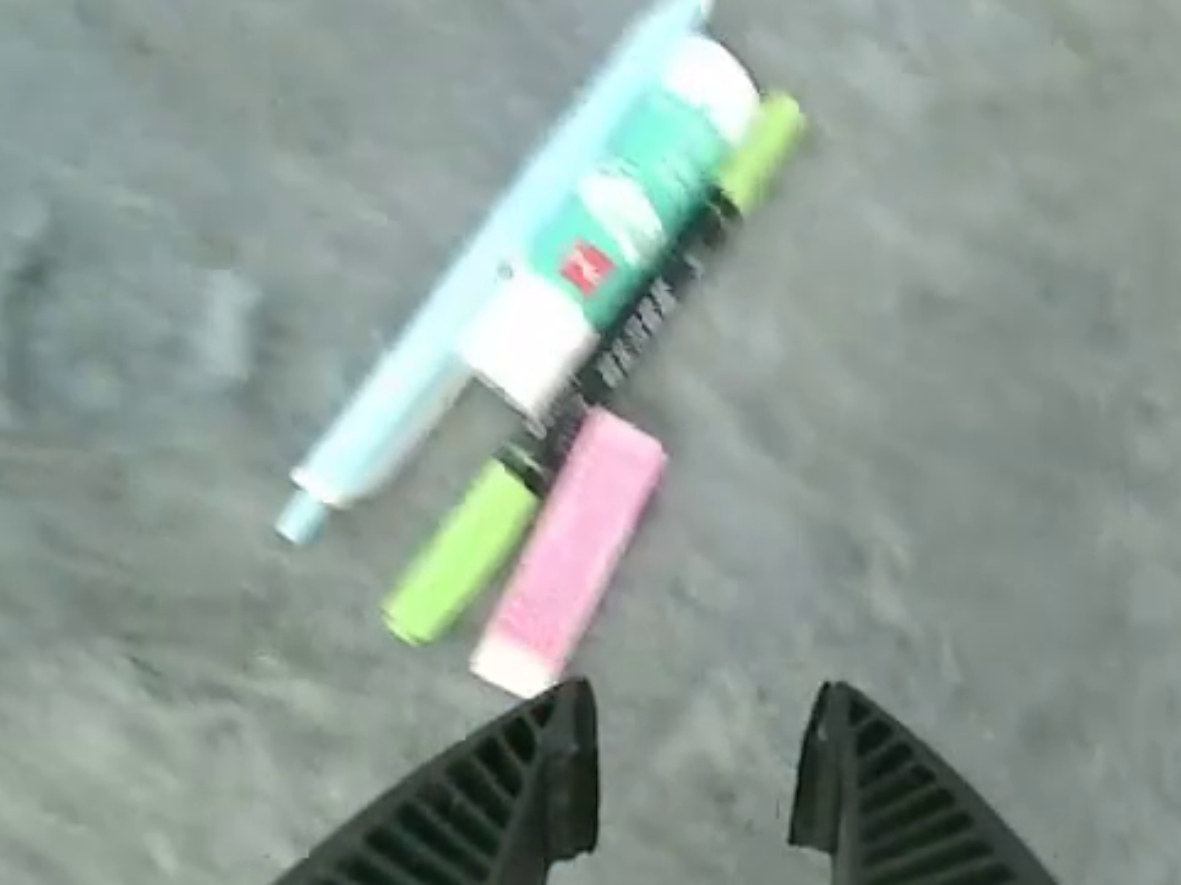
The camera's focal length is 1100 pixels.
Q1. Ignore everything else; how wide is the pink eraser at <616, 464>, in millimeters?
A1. 18 mm wide.

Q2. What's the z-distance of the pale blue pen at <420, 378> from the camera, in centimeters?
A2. Its depth is about 22.5 cm.

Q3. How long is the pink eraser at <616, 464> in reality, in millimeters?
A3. Maybe 59 mm.

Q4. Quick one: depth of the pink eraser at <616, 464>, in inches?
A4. Close to 8.9 in.

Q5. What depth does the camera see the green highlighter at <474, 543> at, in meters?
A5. The camera is 0.226 m from the green highlighter at <474, 543>.

